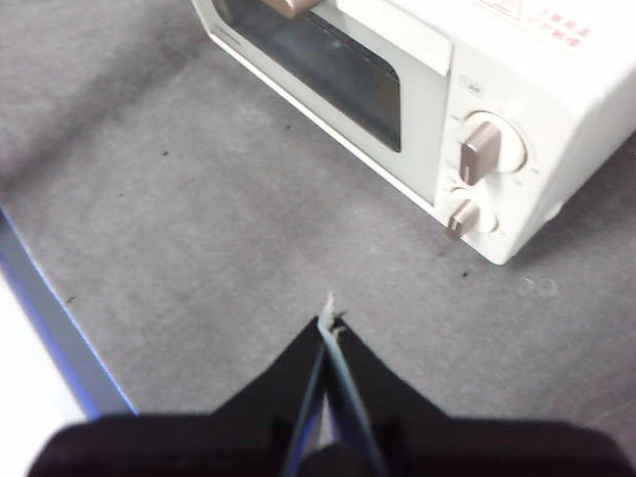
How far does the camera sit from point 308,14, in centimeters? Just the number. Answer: 32.6
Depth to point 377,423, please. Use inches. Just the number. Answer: 3.0
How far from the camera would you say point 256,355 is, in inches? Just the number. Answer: 14.3
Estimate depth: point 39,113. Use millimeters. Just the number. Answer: 510
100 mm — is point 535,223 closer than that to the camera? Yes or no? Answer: No
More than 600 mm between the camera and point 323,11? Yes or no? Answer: No
